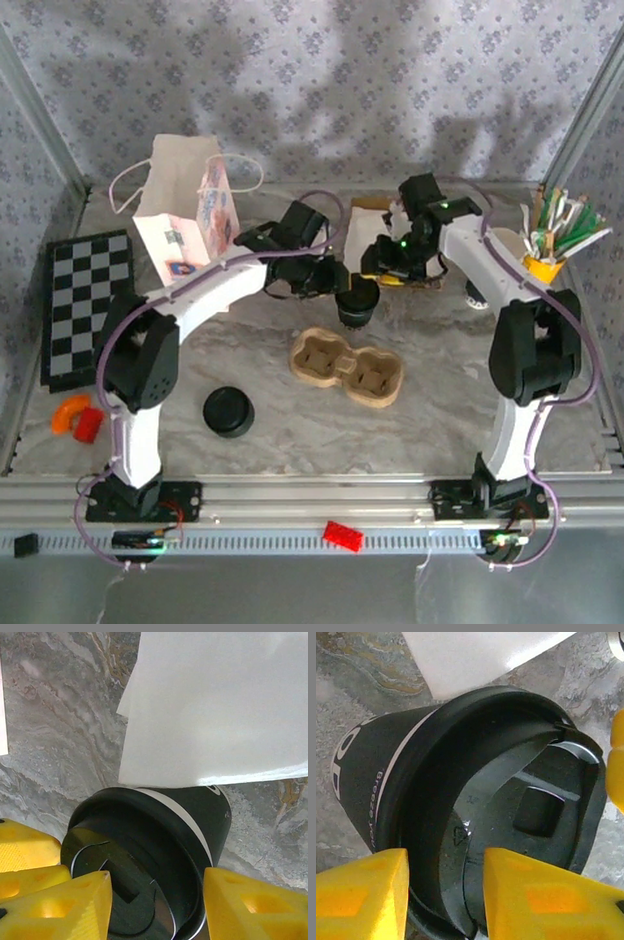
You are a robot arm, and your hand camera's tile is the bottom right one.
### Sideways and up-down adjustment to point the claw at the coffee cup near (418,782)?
Move 0.3 inches to the left and 0.7 inches up.

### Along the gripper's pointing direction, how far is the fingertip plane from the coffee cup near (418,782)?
0.5 inches more.

